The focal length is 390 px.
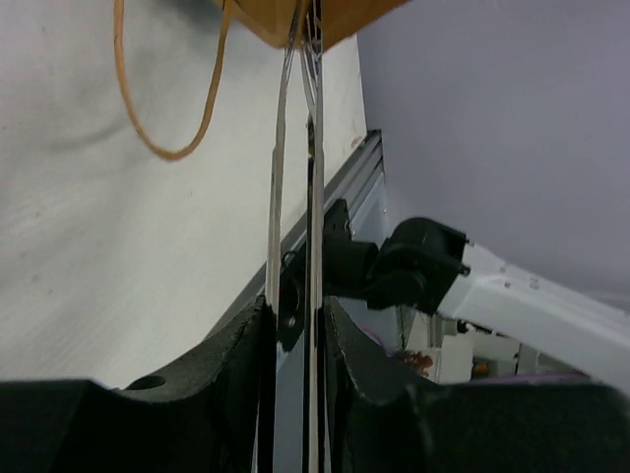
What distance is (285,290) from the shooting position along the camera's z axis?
1.170 ft

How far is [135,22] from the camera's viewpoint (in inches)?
7.93

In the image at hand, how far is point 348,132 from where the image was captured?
513mm

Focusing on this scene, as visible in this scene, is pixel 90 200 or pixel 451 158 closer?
pixel 90 200

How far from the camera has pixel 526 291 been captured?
327 mm

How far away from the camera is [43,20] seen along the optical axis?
0.162 metres

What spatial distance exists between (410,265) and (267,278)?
4.97 inches

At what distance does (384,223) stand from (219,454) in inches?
25.67

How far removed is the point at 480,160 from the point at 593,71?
17.4cm

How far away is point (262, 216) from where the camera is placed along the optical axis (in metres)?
0.333

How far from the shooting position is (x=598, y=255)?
0.599 meters

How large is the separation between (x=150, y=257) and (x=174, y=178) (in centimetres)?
5.1

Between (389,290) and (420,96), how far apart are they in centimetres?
36.0

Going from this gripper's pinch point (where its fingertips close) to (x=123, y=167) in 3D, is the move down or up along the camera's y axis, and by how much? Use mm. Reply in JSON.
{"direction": "up", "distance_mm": 63}

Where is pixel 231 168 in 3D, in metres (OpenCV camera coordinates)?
(-0.067, -0.053, 0.288)

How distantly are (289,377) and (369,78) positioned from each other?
0.452 metres

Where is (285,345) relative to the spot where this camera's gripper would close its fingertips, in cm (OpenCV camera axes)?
(-2.6, 7.7, 22.0)

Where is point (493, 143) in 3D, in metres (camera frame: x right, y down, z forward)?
(0.260, -0.145, 0.575)

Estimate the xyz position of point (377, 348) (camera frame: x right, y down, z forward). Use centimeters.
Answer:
(1.4, 2.7, 9.7)

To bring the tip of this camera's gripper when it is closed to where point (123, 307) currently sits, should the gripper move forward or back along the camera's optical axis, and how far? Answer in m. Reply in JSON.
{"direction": "forward", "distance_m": 0.062}

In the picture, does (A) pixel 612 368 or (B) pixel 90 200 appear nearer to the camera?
(B) pixel 90 200

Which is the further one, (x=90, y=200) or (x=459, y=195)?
(x=459, y=195)

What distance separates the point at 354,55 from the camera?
51.1cm

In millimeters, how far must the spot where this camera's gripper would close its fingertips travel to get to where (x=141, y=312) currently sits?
122

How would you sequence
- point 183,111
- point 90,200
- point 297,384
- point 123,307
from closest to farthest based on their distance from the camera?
point 90,200
point 123,307
point 183,111
point 297,384

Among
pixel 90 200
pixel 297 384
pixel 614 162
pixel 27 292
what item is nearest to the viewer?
pixel 27 292

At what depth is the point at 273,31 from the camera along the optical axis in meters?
0.236
